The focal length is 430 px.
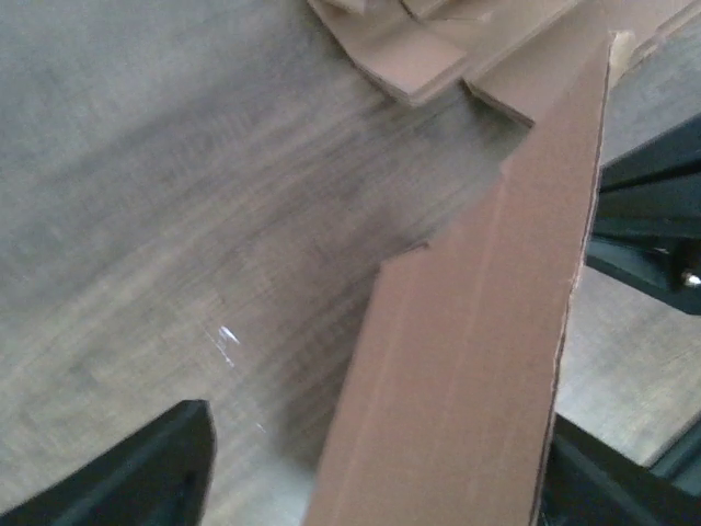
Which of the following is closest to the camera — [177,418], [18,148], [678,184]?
[177,418]

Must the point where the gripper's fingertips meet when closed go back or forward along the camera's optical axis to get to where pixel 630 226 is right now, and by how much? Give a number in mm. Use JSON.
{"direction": "forward", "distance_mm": 51}

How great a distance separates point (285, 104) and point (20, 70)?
0.167 meters

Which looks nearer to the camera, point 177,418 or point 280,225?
point 177,418

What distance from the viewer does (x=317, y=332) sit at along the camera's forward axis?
28.7 cm

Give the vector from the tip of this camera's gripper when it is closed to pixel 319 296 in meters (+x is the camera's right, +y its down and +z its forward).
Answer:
(-0.025, -0.015, 0.194)

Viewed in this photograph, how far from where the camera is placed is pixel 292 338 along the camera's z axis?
285 mm

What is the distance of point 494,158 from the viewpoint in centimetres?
31.4

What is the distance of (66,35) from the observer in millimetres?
276

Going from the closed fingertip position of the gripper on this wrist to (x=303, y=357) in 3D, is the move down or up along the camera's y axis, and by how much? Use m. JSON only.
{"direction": "down", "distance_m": 0.026}

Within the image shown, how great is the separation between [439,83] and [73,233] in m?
0.253

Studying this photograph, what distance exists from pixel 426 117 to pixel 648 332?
0.234 metres

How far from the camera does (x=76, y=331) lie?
266 mm

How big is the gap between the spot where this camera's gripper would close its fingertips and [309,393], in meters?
0.198

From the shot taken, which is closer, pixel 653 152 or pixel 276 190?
pixel 653 152

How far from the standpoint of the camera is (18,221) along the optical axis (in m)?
0.265

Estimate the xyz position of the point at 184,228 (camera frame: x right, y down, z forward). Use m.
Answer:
(-0.111, -0.025, 0.279)

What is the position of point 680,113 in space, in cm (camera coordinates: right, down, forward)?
(26.1, -12.3, 34.0)

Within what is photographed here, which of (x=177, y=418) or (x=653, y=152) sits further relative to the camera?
(x=653, y=152)

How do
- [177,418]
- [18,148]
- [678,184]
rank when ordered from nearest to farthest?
[177,418], [678,184], [18,148]

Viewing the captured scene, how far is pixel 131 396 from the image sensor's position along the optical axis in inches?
10.55

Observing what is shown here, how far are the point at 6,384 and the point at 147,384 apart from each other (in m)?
0.082

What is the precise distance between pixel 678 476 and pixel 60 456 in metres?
0.429

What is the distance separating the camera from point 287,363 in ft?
0.930

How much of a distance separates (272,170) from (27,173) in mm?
152

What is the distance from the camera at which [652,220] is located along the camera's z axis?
140mm

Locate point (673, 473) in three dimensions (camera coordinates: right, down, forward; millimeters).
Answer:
(239, 155, 318)
